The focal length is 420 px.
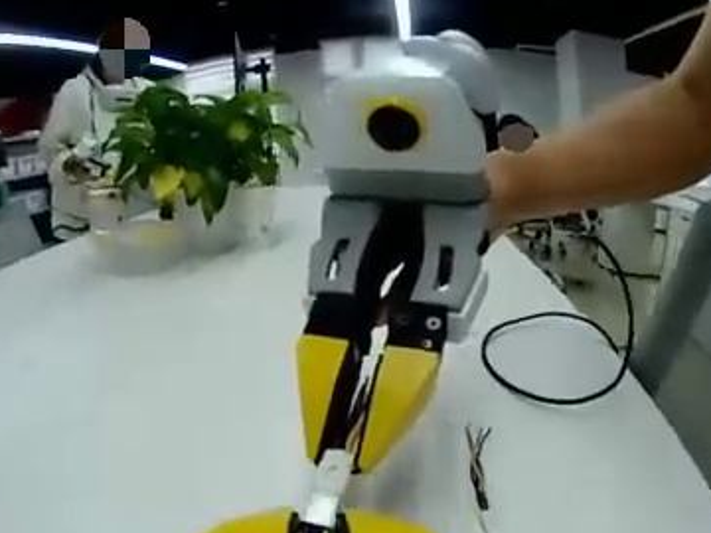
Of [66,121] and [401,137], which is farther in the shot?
[66,121]

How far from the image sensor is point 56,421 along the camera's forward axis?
241 millimetres

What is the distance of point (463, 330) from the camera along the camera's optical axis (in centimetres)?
16.4

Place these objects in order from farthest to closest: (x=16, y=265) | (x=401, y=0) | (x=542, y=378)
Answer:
1. (x=401, y=0)
2. (x=16, y=265)
3. (x=542, y=378)

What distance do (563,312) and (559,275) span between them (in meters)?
3.171

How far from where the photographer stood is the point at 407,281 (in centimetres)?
19.9

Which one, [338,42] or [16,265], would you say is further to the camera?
[338,42]

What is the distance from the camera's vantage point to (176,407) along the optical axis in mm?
271

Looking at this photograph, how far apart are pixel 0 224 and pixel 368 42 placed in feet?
16.113

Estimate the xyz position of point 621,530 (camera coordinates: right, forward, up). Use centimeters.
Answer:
(14.3, 15.0, -12.9)

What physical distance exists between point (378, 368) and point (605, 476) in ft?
0.557

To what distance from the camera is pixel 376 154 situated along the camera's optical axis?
0.609ft

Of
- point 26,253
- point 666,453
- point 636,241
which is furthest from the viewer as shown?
point 636,241

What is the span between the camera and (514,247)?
0.717m

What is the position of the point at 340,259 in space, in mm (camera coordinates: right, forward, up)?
(-7, 188, 3)

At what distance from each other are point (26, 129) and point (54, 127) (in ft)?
16.489

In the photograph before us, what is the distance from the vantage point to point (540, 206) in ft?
0.915

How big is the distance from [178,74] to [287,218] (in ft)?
17.944

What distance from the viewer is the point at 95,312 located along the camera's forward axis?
0.460 meters

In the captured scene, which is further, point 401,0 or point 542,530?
point 401,0

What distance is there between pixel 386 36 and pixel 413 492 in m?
5.923

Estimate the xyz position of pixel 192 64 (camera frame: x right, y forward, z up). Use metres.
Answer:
(-2.279, 5.222, 3.017)

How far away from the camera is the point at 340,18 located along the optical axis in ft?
15.311
